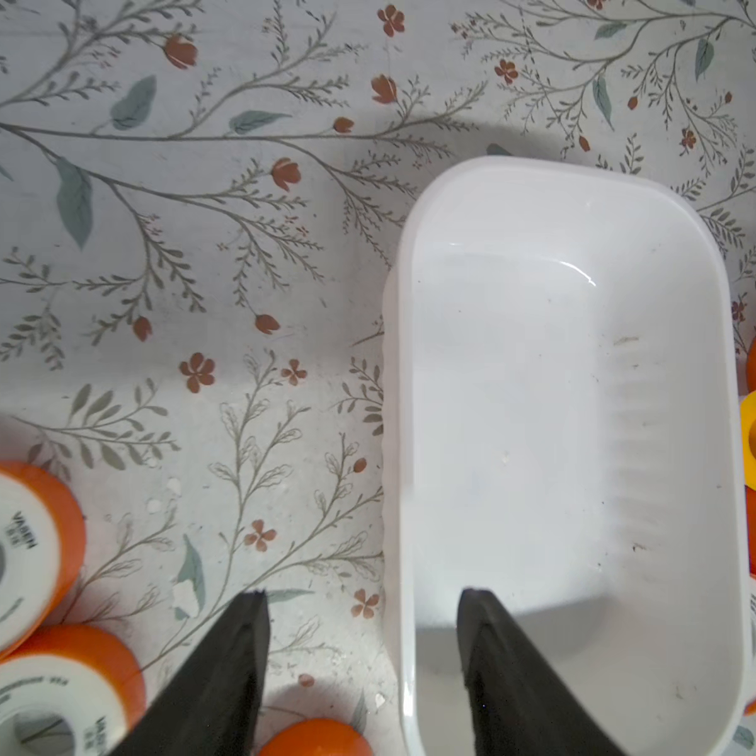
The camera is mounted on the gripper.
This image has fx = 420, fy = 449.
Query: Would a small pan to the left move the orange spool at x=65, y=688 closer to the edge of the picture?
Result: no
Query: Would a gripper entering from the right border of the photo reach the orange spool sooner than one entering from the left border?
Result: no
